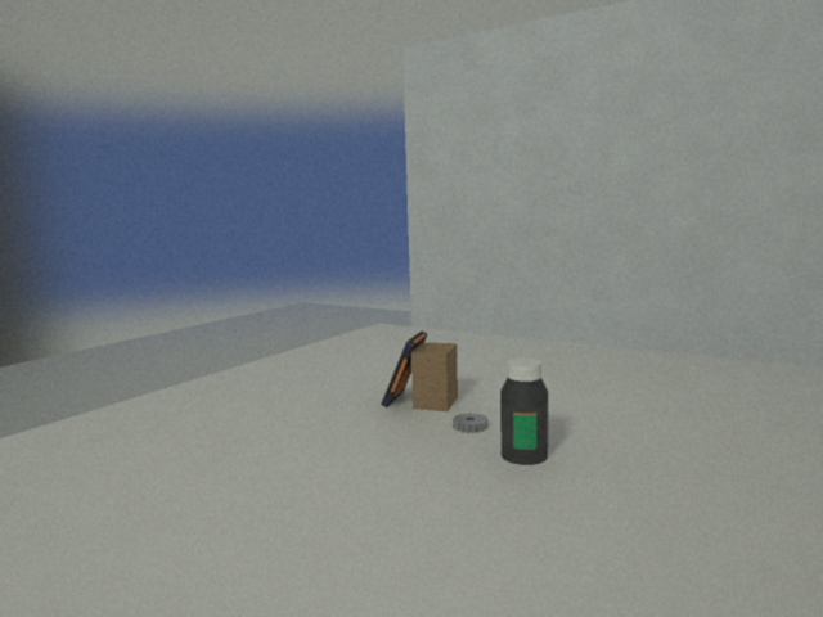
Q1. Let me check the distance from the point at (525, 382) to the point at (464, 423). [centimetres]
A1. 11.2 cm.

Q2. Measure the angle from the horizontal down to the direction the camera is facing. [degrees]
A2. 10°.

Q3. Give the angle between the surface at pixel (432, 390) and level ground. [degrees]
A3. 90°.

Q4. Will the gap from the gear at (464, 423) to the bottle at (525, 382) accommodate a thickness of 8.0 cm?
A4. No.

